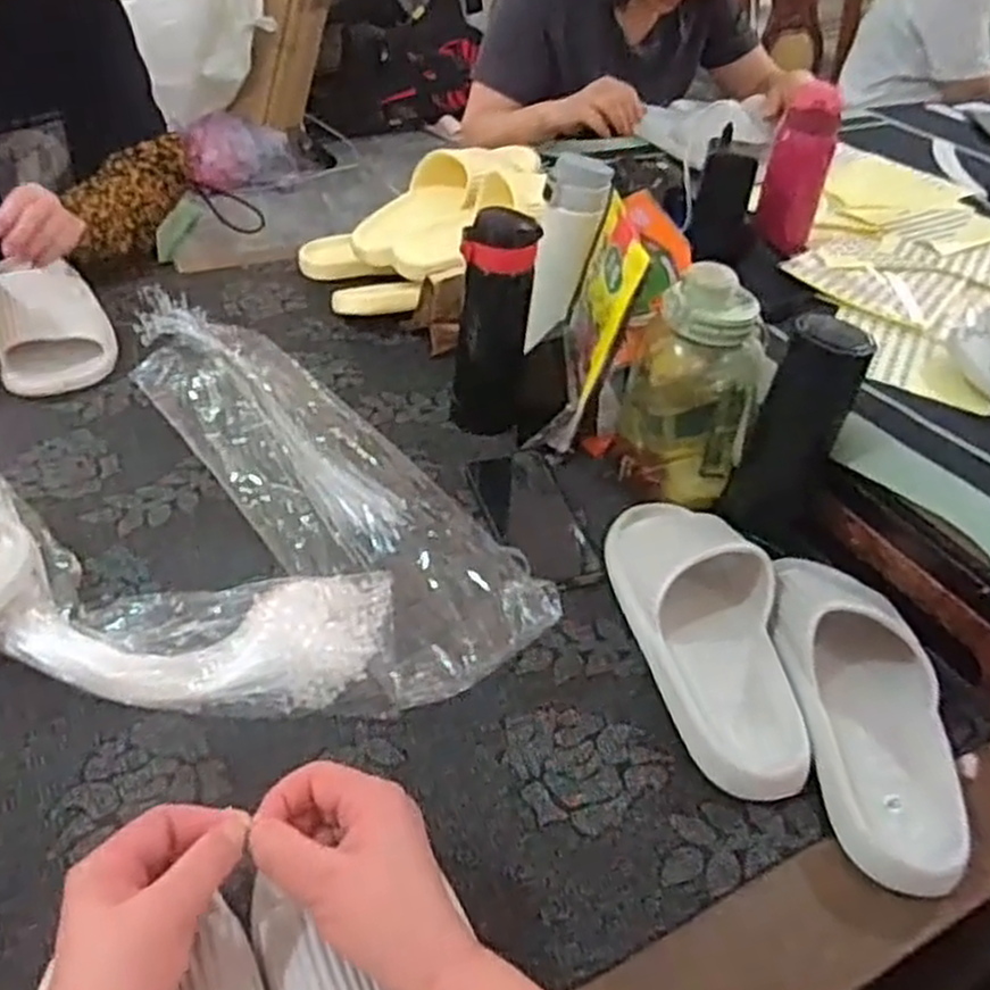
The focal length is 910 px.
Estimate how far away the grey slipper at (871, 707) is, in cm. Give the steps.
Edge pixels: (827, 566), (928, 898)
Physical size across the view ≈ 24.2 cm
Size in the image = √((928 - 827)² + (898 - 566)²) = 347 px
Depth = focal length × physical size / size in the image = 910 × 24.2 / 347 = 63.5 cm
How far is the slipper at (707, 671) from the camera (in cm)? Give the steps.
Edge pixels: (659, 503), (793, 796)
Physical size across the view ≈ 24.2 cm
Size in the image = √((793 - 659)² + (796 - 503)²) = 322 px
Depth = focal length × physical size / size in the image = 910 × 24.2 / 322 = 68.4 cm
